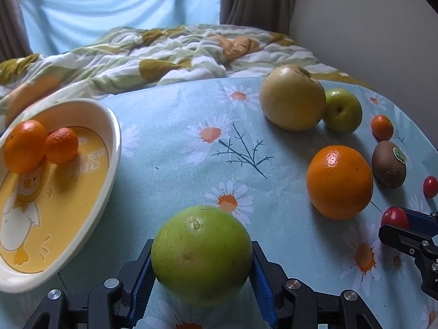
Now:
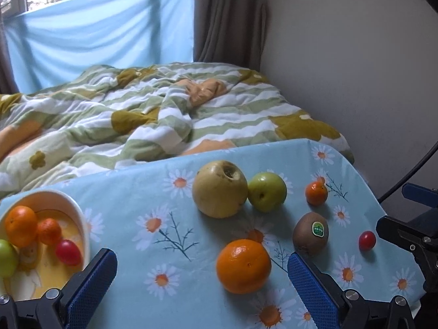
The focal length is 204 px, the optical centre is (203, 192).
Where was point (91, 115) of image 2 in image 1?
[116, 65]
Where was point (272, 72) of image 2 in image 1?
[302, 38]
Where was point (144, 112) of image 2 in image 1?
[175, 62]
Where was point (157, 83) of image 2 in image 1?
[186, 39]
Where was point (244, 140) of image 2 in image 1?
hidden
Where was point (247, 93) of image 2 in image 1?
[281, 52]
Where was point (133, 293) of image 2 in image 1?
hidden
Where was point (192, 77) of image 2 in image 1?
[223, 36]
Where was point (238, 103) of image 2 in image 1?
[273, 61]
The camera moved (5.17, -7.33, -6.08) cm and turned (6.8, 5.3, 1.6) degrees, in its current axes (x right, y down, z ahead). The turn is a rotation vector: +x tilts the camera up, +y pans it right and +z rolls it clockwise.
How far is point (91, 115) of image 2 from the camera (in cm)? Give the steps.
Match in image 1: (116, 65)
Lens distortion: too large to triangulate
Depth by eye: about 63.6 cm
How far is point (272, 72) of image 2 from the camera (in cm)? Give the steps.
Match in image 1: (302, 38)
Lens distortion: too large to triangulate
Depth by eye: about 106.0 cm
